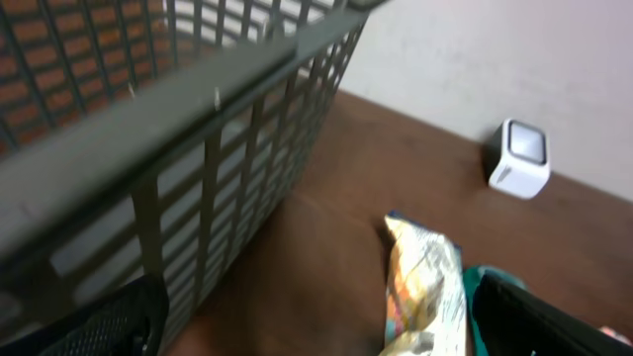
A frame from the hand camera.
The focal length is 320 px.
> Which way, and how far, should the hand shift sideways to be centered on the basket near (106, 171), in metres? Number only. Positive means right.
-0.042
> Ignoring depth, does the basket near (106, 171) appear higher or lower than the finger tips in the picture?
higher
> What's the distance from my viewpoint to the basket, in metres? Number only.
0.064
